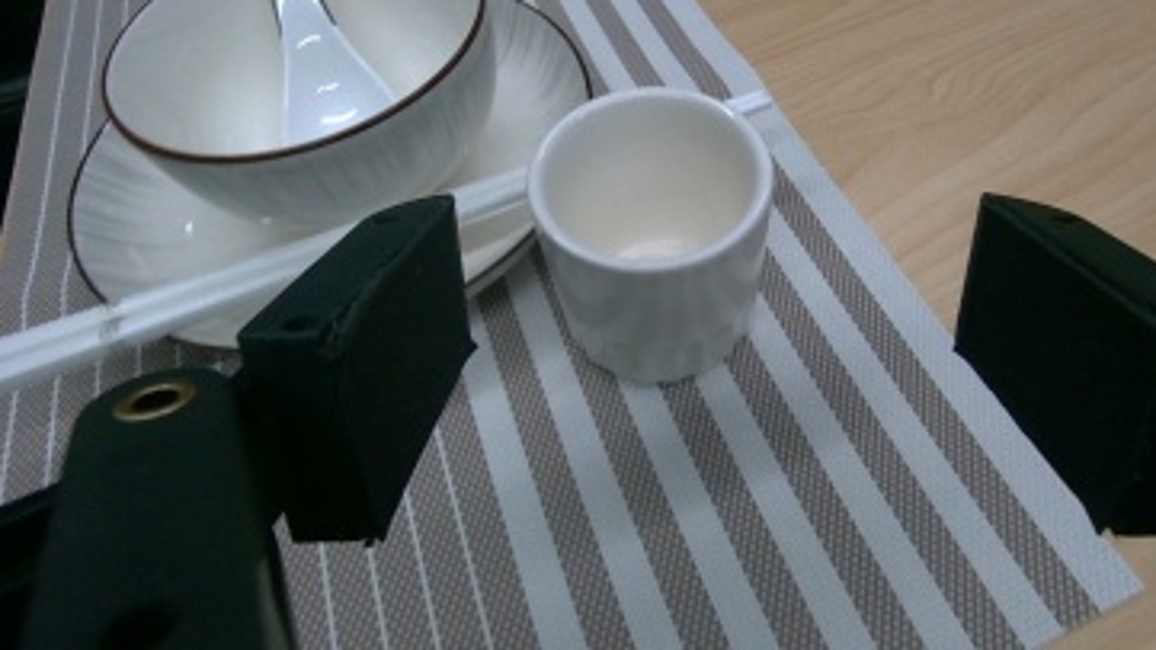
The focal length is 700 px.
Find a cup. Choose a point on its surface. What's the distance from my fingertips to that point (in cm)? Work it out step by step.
Where the fingertips would meet: pixel (703, 236), depth ≈ 10.8 cm
Cup: pixel (648, 225), depth ≈ 23.2 cm
Forward = object depth - fingertip depth = 23.2 - 10.8 = 12.4 cm
Right of the fingertips ≈ -1.3 cm
Down from the fingertips ≈ -0.9 cm
Distance = √(forward² + right² + down²) = √(12.4² + (-1.3)² + (-0.9)²) = 12.5 cm
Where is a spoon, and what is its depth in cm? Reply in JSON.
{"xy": [305, 33], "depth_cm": 24.3}
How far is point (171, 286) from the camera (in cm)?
20.2
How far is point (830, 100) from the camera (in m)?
0.294
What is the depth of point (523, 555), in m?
0.192
